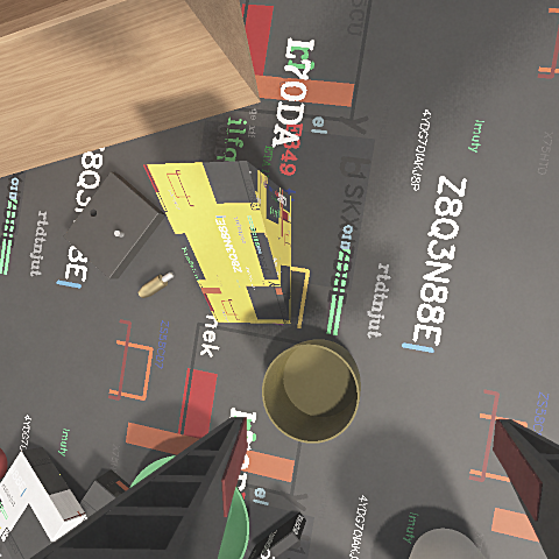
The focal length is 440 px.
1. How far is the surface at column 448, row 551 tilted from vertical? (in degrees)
Approximately 12°.
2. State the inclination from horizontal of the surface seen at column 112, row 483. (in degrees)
Approximately 89°.
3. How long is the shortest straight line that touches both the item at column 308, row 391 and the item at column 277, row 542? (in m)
Approximately 0.083 m.
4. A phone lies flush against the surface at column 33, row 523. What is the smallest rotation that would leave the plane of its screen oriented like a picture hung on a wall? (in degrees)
Approximately 72°.
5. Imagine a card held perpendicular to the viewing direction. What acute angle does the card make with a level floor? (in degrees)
Approximately 15°.
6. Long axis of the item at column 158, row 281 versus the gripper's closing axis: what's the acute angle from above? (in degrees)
Approximately 32°.
